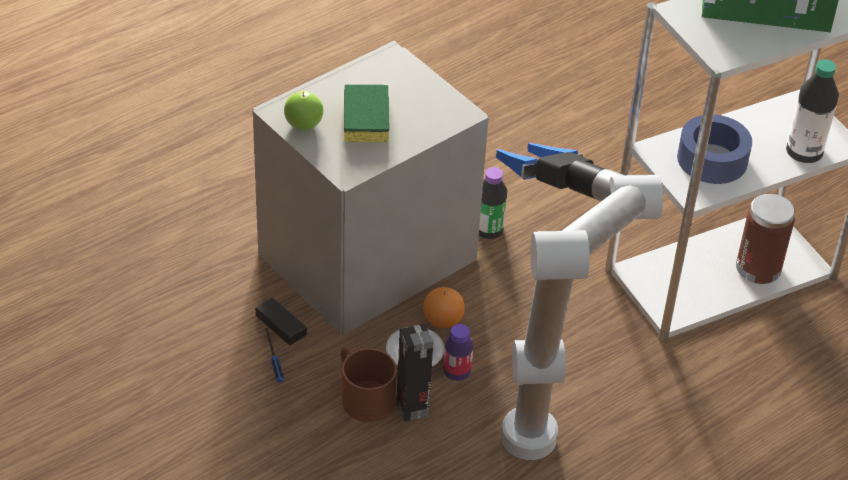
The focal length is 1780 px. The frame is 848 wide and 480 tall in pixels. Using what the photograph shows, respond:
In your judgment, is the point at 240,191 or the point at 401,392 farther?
the point at 240,191

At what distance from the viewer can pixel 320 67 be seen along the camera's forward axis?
348.8 cm

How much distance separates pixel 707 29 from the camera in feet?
8.781

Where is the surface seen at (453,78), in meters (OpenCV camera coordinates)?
(0.058, -0.316, 3.480)

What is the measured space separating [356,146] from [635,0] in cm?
106.4

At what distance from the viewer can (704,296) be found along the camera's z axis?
307.0cm

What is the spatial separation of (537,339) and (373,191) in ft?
1.250

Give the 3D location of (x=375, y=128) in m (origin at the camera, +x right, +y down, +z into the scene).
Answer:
(-0.077, -0.177, 2.823)

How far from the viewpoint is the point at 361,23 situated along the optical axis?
11.781 feet

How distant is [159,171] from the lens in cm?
326.0

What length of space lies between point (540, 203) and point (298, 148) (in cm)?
58.8

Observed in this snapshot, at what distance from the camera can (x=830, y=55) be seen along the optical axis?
3576 mm

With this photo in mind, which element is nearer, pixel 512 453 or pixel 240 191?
pixel 512 453

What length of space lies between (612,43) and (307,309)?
94.5 cm

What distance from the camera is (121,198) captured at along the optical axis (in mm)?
3206

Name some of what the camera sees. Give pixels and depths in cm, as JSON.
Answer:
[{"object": "screwdriver", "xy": [275, 362], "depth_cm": 292.9}, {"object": "box", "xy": [414, 372], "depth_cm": 278.6}]

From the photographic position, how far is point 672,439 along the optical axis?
2862 millimetres
